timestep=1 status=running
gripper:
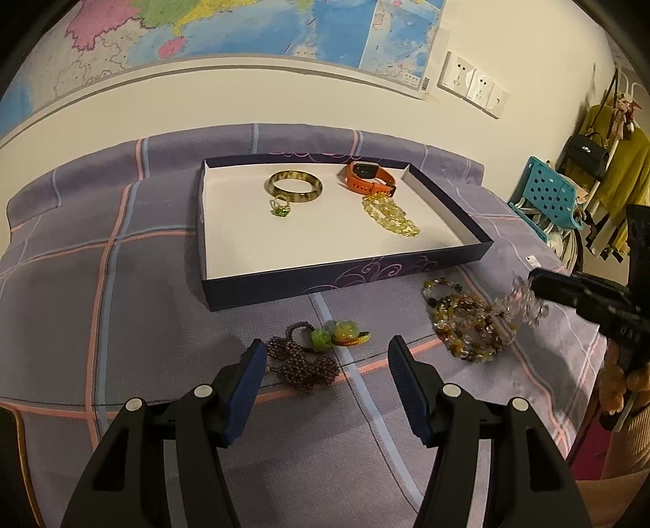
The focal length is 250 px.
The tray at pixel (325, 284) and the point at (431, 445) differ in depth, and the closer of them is the point at (431, 445).
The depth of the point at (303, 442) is 11.5 cm.
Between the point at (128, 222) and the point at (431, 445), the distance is 28.6 cm.
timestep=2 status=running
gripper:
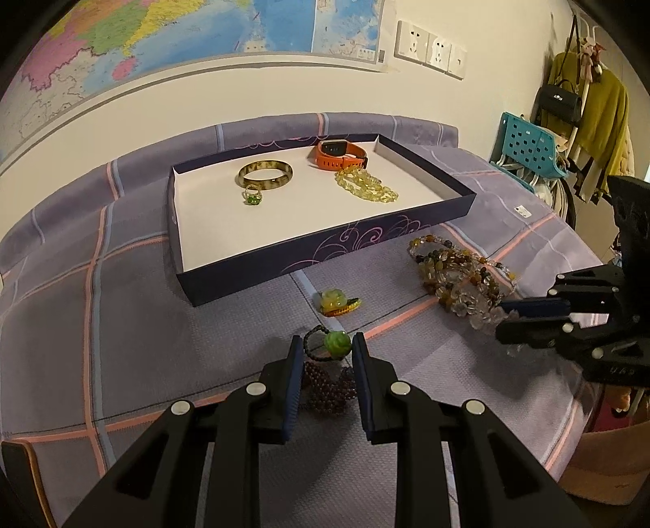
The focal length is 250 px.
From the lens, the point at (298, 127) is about 34.3 cm away.
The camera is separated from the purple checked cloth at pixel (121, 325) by 12.9 cm.
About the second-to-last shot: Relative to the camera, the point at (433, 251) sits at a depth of 20.1 cm.
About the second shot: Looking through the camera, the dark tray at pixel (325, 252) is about 17.8 cm away.
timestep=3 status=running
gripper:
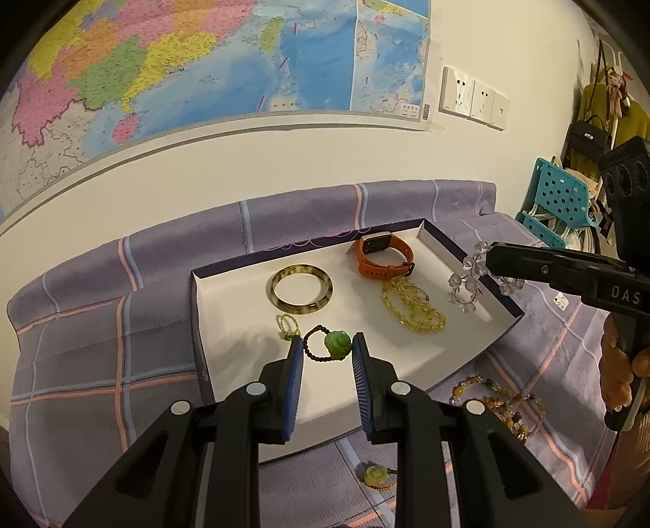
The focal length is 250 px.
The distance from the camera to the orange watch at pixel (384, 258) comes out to 29.6 cm.
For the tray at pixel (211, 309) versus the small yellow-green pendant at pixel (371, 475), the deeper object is the tray.
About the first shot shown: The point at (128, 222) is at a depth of 18.7 cm.
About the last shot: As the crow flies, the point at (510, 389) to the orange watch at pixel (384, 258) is 21.0 cm.
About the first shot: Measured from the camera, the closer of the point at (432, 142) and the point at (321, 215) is the point at (321, 215).
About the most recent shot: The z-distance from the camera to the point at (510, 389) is 17.5 cm.
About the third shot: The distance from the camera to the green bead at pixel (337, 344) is 12.6 cm.
